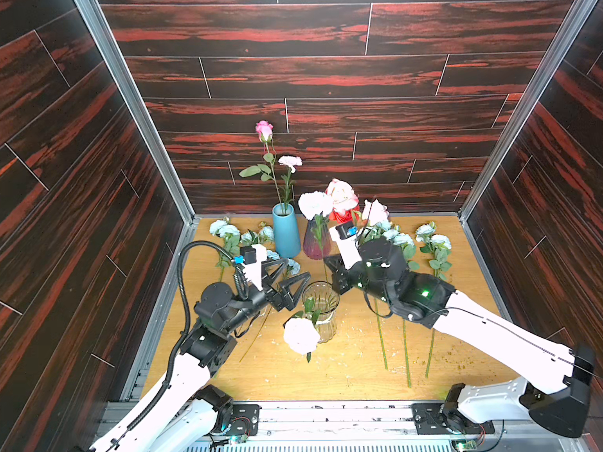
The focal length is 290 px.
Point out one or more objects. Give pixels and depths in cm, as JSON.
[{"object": "pink carnation flower", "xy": [292, 161], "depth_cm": 89.2}, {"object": "pink rose bud stem", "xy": [264, 128], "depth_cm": 86.0}]
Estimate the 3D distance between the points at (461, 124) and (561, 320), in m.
0.644
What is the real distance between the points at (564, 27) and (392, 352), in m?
0.976
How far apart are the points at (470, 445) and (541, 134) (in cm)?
86.6
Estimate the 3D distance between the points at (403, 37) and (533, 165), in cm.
53.9
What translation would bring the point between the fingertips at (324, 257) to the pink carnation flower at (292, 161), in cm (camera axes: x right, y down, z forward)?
-9.1, -28.9, 20.8
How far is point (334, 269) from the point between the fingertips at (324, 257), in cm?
10.9
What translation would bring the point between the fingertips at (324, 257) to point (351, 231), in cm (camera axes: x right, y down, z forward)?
4.6, -5.8, -12.3
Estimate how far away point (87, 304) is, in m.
0.713
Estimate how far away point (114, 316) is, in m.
0.805
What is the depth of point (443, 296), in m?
0.479
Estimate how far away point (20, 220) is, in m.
0.543
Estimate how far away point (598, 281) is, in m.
0.668
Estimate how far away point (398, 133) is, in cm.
95.3
